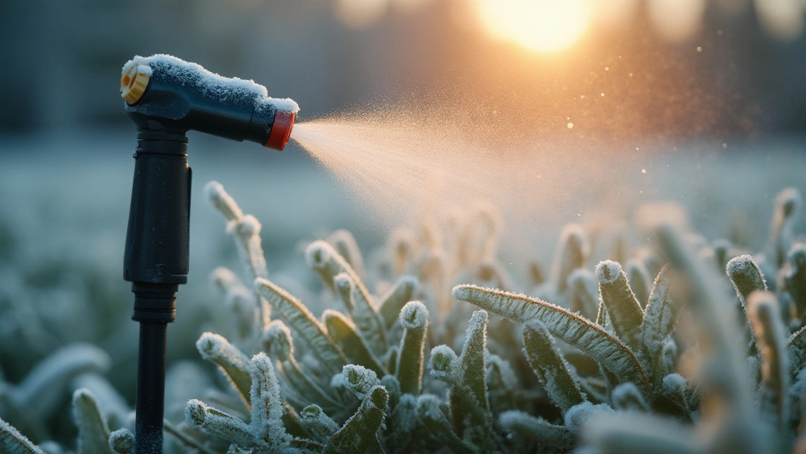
- the spray nozzle span across: 1.5 inches
- the black metal pole at column 157, row 265 - width: 1.6 inches
- 3D dist the frost-covered leaf at column 559, row 329 to the black metal pole at column 157, row 265: 10.4 inches
- length of the frost-covered leaf at column 559, row 329: 5.3 inches
- longest extent of the spray nozzle: 4.6 inches
- the black metal pole at column 157, row 265 camera depth: 21.8 inches
- viewer distance to the spray nozzle: 21.9 inches
